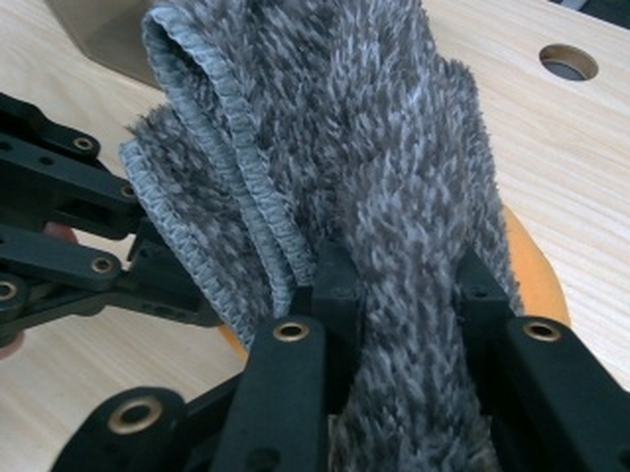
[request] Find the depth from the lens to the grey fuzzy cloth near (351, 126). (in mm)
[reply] 90 millimeters
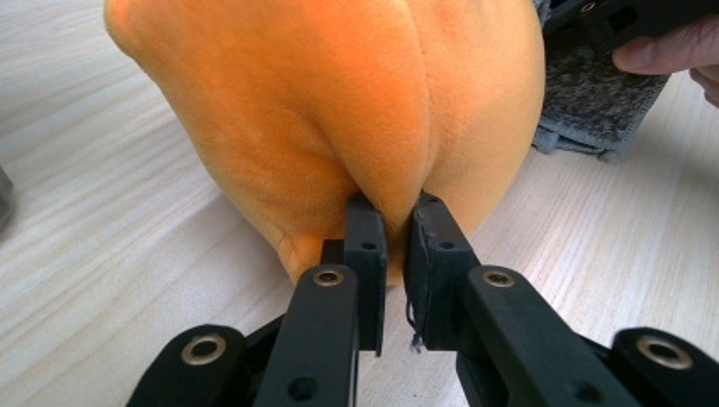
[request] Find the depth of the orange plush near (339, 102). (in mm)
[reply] 93 millimeters
